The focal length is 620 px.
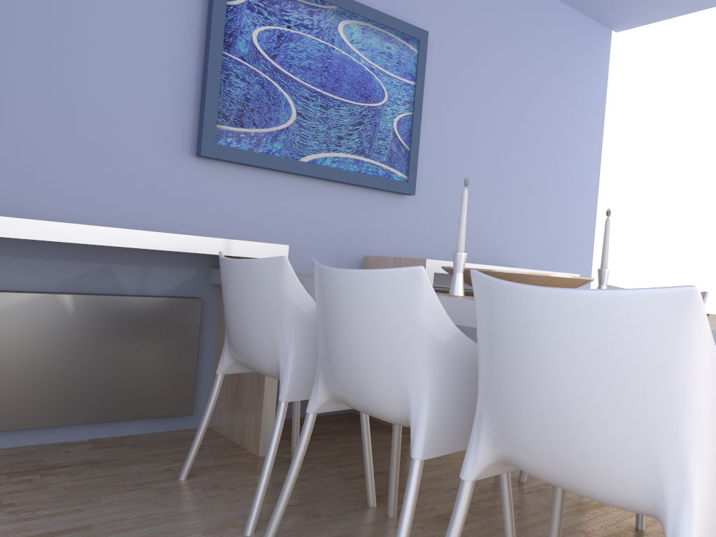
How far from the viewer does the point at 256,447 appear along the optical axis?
246 centimetres

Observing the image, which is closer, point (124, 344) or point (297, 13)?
point (124, 344)

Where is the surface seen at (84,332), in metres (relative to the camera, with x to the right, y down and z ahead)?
(-1.05, 0.24, 2.37)

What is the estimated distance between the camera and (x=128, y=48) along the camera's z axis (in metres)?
2.50

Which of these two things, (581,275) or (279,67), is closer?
(279,67)

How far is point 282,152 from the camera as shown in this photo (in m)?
2.88

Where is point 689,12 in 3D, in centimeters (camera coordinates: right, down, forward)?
(227, -175, 424)

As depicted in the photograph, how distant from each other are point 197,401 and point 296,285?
120 centimetres

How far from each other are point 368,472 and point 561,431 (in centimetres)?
109

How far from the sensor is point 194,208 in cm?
270

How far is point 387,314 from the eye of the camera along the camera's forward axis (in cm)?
141

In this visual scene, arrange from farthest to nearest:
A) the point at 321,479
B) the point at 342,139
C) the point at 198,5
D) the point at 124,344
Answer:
1. the point at 342,139
2. the point at 198,5
3. the point at 124,344
4. the point at 321,479

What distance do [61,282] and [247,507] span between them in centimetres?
115

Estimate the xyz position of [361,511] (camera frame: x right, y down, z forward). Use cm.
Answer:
(1, 78, 198)

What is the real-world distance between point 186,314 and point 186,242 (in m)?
0.52

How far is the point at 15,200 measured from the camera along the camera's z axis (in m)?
2.28

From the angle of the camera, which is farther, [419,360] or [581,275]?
[581,275]

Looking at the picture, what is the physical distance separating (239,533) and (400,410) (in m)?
0.68

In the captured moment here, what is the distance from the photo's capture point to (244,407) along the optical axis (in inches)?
101

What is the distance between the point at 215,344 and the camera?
280cm

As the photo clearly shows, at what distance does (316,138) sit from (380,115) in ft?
1.40

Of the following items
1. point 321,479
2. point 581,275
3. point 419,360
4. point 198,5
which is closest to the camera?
point 419,360

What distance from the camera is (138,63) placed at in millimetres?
2524
